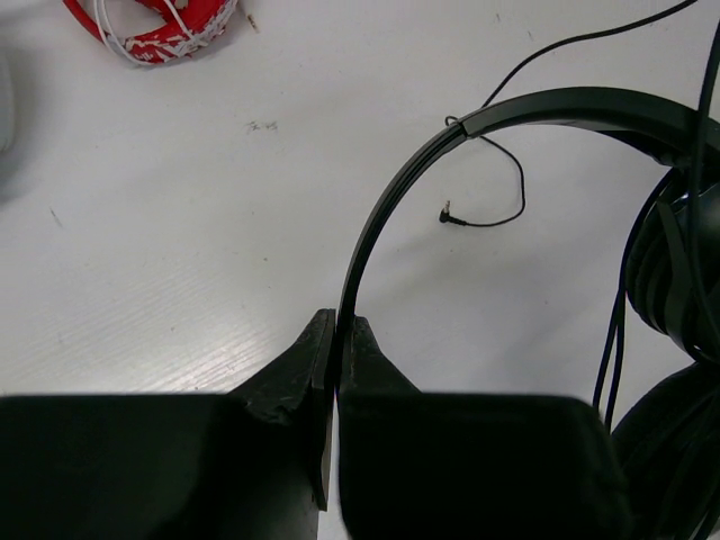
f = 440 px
1. For this photo, is the spot at (718, 178) or the spot at (75, 365) closer to the camera?
the spot at (718, 178)
2. 26 centimetres — is the spot at (194, 312) closer than that to the camera? True or false?
false
3. Measure the spot at (452, 33) to the spot at (545, 96), straight line.
36.2 centimetres
4. depth from camera for the spot at (452, 33)
42.0 centimetres
5. Along the viewing direction, how far away is the spot at (699, 379)?
14.5 centimetres
6. What depth does the camera see the spot at (217, 190) at?
35.7 centimetres
